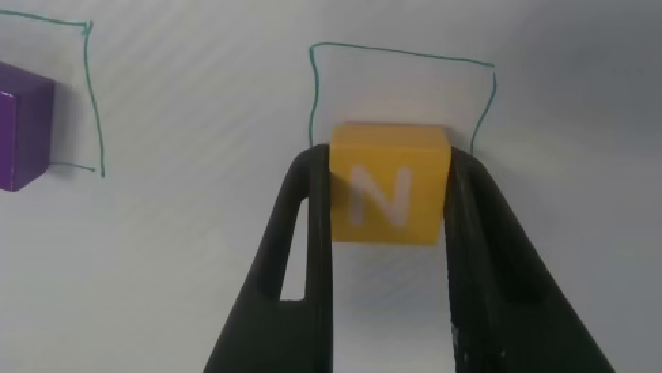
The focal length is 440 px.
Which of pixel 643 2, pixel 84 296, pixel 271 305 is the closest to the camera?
pixel 271 305

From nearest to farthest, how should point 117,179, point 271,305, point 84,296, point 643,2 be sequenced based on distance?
1. point 271,305
2. point 643,2
3. point 117,179
4. point 84,296

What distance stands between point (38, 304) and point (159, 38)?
0.348 feet

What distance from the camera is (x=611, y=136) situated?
4.81 inches

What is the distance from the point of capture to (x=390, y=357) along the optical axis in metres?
0.16

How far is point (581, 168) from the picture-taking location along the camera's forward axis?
127mm

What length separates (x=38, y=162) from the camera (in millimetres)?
129

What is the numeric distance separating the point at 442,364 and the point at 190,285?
0.311 feet

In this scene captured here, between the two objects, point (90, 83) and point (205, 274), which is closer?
point (90, 83)

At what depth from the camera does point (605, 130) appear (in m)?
0.12

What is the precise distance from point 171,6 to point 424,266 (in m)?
0.11

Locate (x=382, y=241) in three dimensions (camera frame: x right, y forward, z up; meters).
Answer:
(0.014, 0.122, -0.015)

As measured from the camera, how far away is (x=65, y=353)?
16.7cm

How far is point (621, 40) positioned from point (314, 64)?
0.265 ft

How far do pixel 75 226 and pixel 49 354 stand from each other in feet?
0.20

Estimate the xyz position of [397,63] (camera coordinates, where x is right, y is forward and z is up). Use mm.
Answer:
(18, 116, 33)

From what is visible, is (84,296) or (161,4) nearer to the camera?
(161,4)

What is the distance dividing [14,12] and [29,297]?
9.5 cm

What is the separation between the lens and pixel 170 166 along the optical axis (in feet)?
0.43

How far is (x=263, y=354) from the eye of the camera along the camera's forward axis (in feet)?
0.23

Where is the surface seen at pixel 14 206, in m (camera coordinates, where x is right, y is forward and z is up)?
(-0.099, 0.141, -0.006)

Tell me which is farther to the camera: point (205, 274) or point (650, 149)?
point (205, 274)

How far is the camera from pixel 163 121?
0.415 feet
